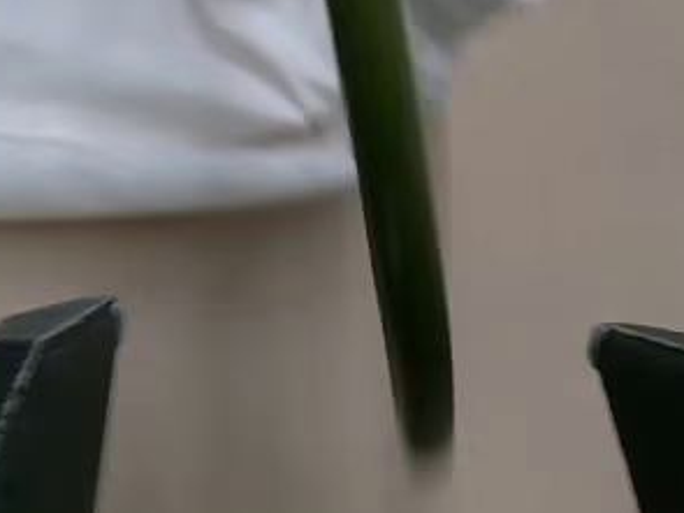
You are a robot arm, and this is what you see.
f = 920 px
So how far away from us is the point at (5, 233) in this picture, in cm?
20.9
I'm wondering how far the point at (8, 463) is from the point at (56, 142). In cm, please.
15.9
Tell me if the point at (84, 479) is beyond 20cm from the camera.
no
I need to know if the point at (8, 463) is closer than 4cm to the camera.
no
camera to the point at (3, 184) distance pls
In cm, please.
20.2
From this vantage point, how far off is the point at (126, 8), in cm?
22.8
